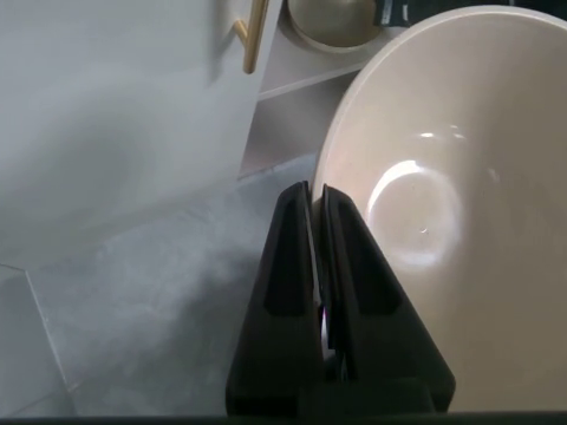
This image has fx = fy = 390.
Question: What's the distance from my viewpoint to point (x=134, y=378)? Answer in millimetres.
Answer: ~796 mm

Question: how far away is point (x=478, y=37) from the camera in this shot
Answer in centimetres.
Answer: ~13.5 cm

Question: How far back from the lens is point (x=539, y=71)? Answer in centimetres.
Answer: ~14.5 cm

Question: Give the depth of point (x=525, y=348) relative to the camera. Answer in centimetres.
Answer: ~15.0 cm

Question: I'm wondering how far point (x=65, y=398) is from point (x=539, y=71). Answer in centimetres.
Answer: ~88.3 cm

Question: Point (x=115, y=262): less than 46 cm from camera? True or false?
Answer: False

